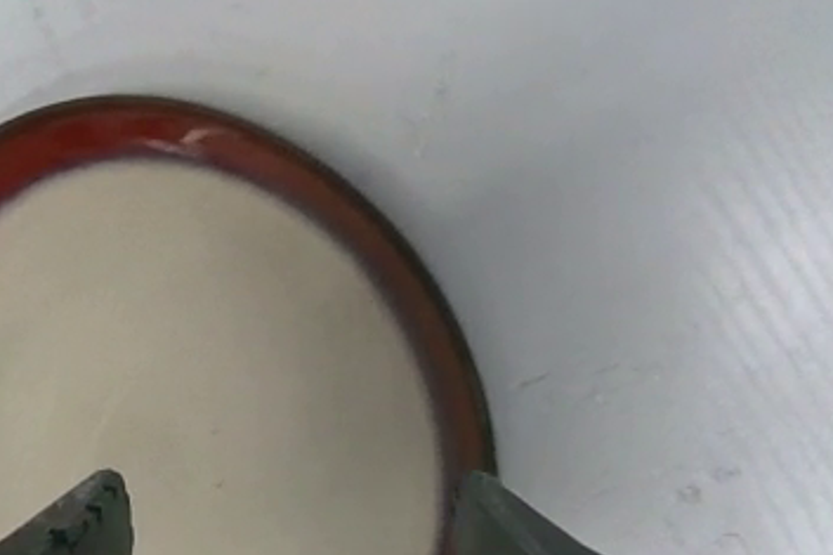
Prompt: How far must you still advance to be level with the plate located at (180, 376)?
Response: 8.9 centimeters ahead.

Prompt: Does the end effector need a leftward or rightward shift to align with the plate located at (180, 376)?
Response: The plate located at (180, 376)? left.

